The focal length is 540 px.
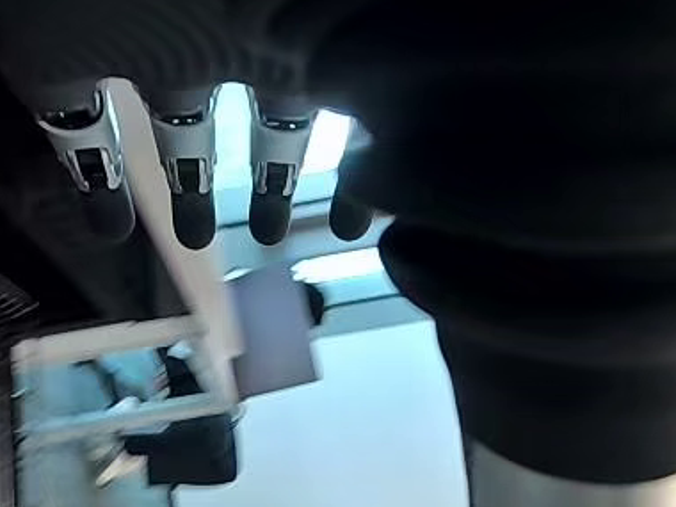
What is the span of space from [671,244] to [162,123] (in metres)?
0.117

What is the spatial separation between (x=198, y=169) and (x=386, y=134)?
122 millimetres

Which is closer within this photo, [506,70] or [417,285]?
[506,70]

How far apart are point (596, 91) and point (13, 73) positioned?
81mm

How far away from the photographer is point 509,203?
0.227ft

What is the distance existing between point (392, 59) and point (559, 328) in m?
0.042

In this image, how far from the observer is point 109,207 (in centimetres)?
17.4

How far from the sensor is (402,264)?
3.41 inches

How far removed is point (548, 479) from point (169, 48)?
0.365 feet

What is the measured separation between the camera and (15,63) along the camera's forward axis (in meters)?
0.079

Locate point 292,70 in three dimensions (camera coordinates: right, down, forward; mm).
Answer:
(-6, -25, 74)

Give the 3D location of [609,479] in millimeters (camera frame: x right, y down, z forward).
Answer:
(53, 44, 110)

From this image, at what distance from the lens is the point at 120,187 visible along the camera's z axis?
170 millimetres

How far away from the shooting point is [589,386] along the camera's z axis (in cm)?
8.8

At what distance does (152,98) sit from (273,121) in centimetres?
5.0

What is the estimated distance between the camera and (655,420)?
9.0cm

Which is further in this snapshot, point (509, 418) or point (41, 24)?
point (509, 418)

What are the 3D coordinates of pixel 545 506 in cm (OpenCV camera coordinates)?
(4.6, 5.6, 12.3)

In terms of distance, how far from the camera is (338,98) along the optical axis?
0.242 ft

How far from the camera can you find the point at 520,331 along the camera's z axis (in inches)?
3.11

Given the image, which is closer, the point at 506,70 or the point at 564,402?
the point at 506,70
